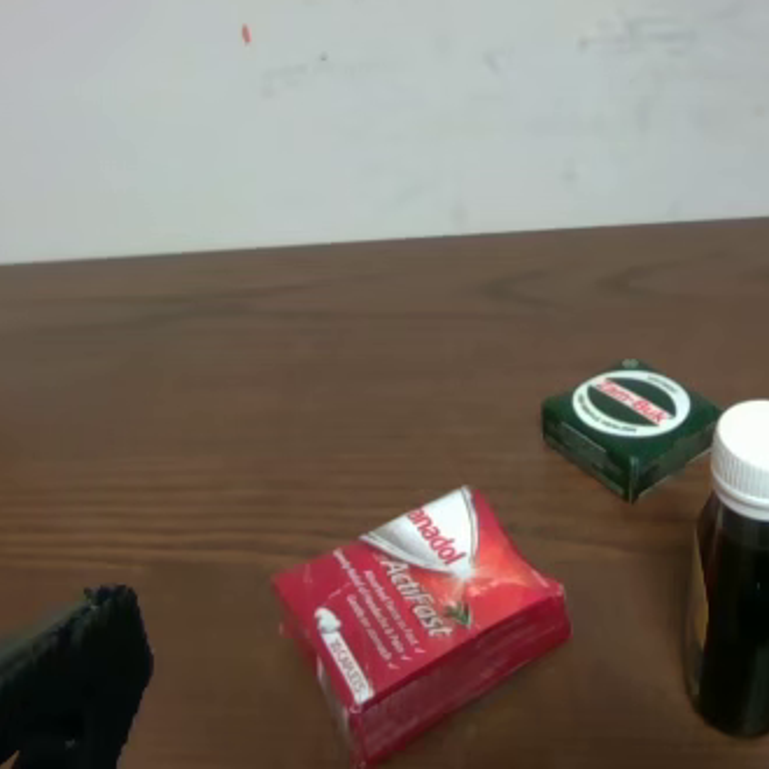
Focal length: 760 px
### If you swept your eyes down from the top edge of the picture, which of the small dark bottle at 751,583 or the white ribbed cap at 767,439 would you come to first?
the white ribbed cap

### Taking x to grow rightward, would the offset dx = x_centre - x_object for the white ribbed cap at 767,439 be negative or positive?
negative

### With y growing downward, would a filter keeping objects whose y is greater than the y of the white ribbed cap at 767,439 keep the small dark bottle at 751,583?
yes

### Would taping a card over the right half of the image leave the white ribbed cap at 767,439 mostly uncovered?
no

